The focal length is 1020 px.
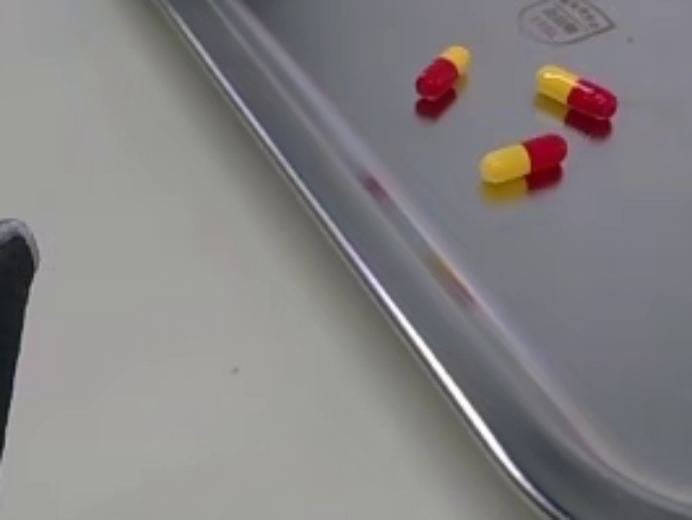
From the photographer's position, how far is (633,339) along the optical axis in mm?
198

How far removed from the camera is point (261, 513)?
180 mm

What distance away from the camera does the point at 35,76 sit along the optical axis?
0.869 ft

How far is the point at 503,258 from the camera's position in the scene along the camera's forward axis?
21.4cm

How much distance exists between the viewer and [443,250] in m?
0.216

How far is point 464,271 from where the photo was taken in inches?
8.32

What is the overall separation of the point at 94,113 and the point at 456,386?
0.132 m

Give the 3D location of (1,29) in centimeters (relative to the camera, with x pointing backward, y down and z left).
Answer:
(-28.0, -6.5, 9.8)

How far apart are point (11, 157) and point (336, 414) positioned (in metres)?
0.109

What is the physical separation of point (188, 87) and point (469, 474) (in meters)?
0.127

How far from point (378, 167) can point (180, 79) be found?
0.062m

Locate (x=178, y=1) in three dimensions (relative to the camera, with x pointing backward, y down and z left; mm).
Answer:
(-242, -63, 41)

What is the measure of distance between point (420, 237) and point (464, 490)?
0.058 meters

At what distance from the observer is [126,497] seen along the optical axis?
0.183m

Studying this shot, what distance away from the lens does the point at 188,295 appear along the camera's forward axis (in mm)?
213

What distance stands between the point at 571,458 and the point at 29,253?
0.299ft

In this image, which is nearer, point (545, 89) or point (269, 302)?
point (269, 302)

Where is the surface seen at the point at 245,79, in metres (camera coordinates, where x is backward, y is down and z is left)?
(-0.223, -0.040, 0.022)

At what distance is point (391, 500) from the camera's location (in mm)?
180

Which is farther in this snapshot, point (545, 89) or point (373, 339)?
point (545, 89)

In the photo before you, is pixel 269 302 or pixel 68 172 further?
pixel 68 172
